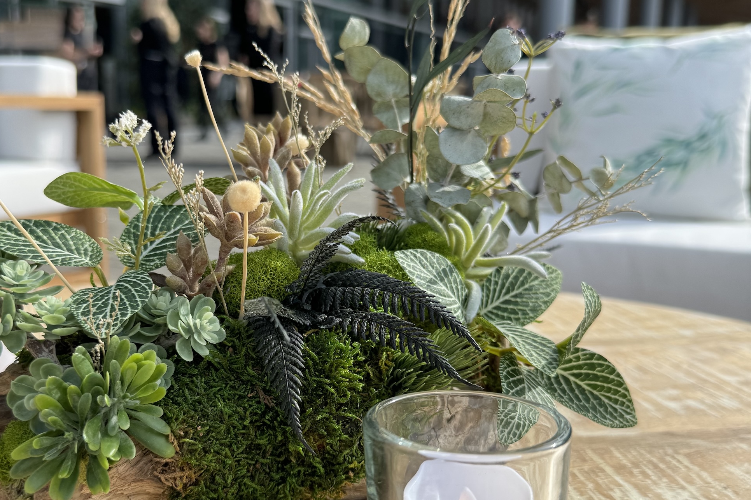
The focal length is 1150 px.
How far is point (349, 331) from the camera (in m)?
0.401
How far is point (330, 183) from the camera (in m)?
0.434
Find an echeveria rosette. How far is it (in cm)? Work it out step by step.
Pixel: (89, 416)
Opposite edges: (11, 471), (169, 363)
Span in pixels = √((169 − 11)² + (471 − 363)²) = 191 px
Real span ≈ 5.9 cm
Distance from the camera = focal length × real span ÷ span in pixels = 1150 × 5.9 ÷ 191 = 35.5 cm
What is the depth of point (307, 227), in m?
0.430
